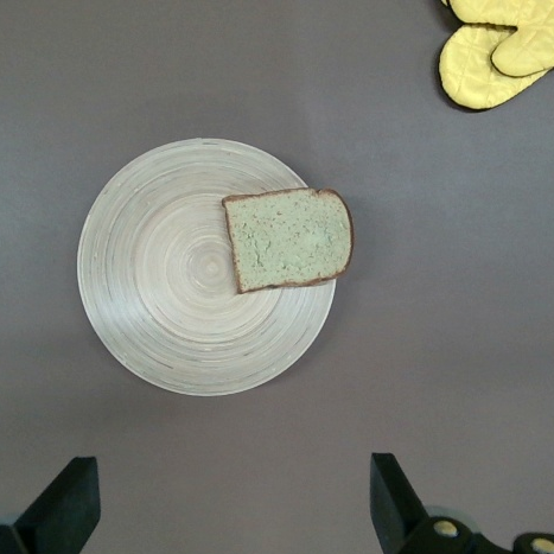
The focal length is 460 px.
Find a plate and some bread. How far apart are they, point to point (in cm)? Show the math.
Plate: at (165, 309), depth: about 56.4 cm
Bread: at (292, 236), depth: about 51.9 cm
Offset across the image: about 17.4 cm
Depth offset = 56.4 - 51.9 = 4.5 cm
Total distance = sqrt(offset across the image^2 + depth offset^2) = sqrt(17.4^2 + 4.5^2) = 18.0 cm
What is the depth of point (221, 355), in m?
0.564
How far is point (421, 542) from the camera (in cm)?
10.0
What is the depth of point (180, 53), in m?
0.542
